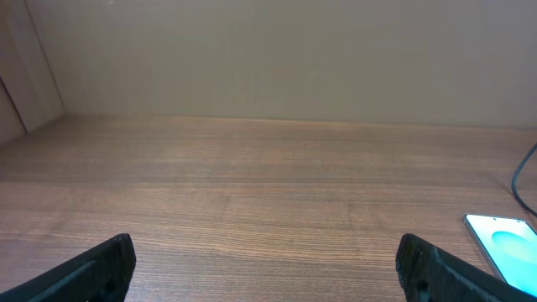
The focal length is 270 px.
How far are the gripper fingertips from the phone? A rough figure will do. Spell it out.
Three hundred sixty-three millimetres.
